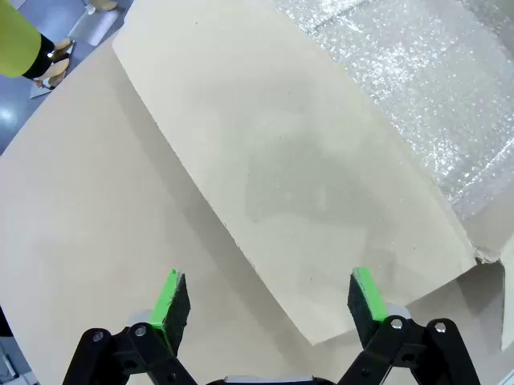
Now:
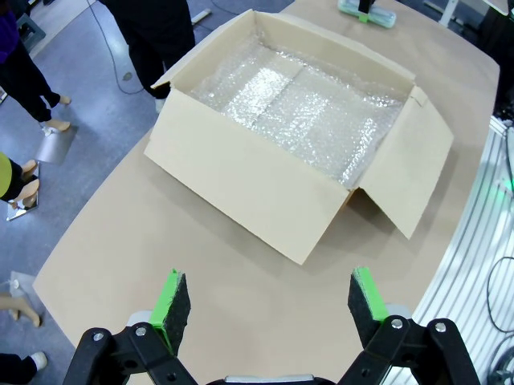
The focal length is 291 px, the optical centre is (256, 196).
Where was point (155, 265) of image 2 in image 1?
[86, 233]
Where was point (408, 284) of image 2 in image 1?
out of view
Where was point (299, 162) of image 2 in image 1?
[396, 143]
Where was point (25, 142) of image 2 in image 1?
[67, 19]
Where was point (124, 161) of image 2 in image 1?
[93, 53]
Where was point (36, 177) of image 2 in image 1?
[68, 56]
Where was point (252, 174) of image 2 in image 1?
[275, 131]
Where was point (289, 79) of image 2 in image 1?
out of view
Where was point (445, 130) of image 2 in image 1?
out of view
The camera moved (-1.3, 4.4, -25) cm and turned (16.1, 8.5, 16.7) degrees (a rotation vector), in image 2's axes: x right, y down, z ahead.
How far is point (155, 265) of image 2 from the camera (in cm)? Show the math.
In image 1: (86, 233)
Lens distortion: too large to triangulate
Depth by eye: about 46.0 cm
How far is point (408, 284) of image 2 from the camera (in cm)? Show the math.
In image 1: out of view, so can't triangulate
Depth by eye: about 42.3 cm
